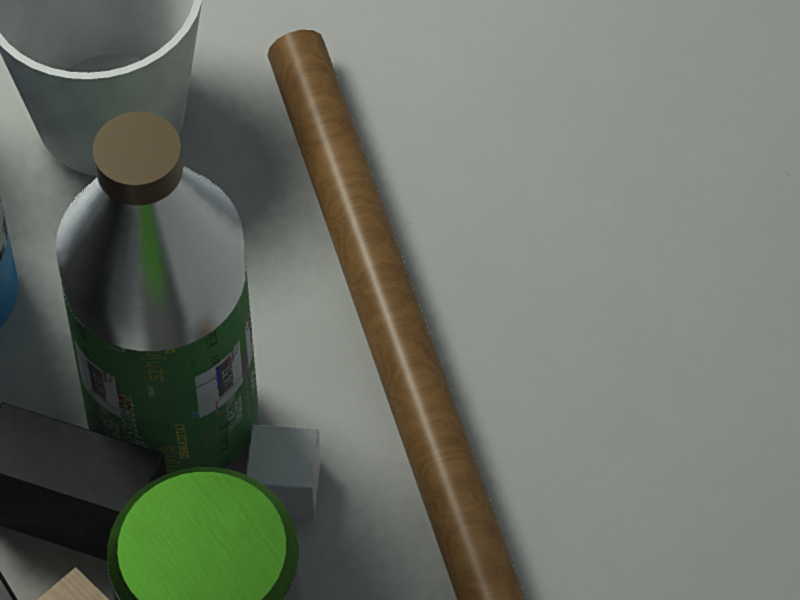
The z-distance from the camera to the cube located at (287,465) is 118 centimetres.
Measured in 3D, the distance from the box located at (67,479) to the cube located at (287,465) is 9 centimetres.
The scene depth at pixel (140,513) is 106 centimetres.
The range from the camera to the box located at (67,479) is 115 centimetres.
In camera coordinates, the bottle located at (159,301) has a depth of 108 centimetres.
Pixel (482,372) appears at a camera distance of 123 centimetres.
The camera is separated from pixel (201,535) by 106 centimetres.
